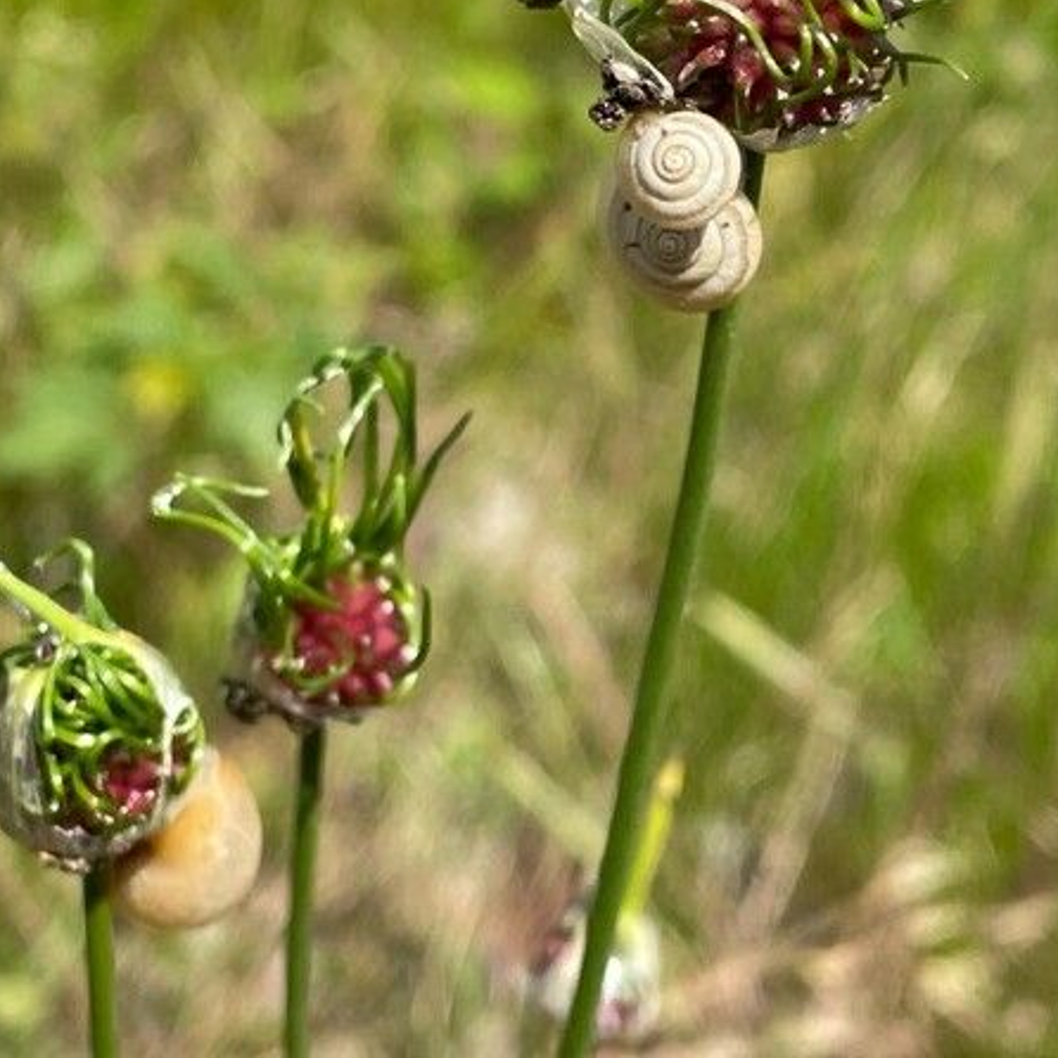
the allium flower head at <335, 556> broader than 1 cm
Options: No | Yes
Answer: Yes
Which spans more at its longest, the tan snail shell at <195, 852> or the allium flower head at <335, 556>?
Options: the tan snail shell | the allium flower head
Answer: the allium flower head
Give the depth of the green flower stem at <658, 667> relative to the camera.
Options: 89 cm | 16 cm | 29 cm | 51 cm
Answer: 29 cm
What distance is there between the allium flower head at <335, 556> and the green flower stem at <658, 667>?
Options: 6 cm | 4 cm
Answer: 4 cm
